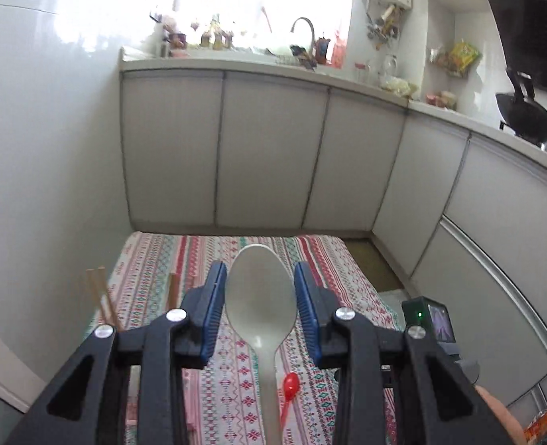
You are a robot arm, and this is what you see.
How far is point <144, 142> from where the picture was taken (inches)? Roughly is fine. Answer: 29 in, roughly.
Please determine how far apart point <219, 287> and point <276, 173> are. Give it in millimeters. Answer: Roughly 841 mm.
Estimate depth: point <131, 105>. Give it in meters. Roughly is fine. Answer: Roughly 0.66 m.
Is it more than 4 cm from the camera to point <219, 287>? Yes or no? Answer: Yes.
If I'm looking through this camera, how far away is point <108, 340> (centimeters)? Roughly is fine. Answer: It's roughly 6 cm from the lens.
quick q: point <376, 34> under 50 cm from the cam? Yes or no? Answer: No.
